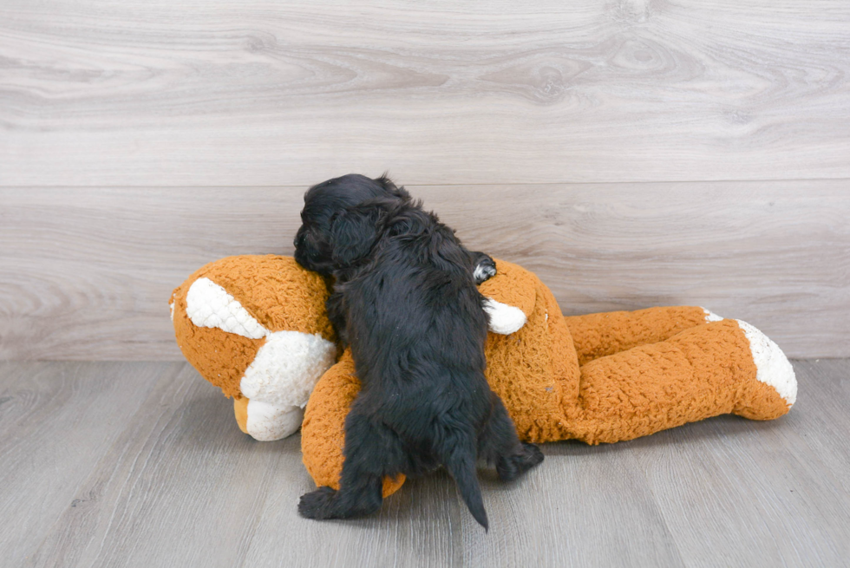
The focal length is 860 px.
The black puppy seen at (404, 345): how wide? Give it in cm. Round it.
10 cm.

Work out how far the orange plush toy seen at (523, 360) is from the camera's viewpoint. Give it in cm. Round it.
73 cm.

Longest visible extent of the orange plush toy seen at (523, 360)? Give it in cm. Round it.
53 cm.

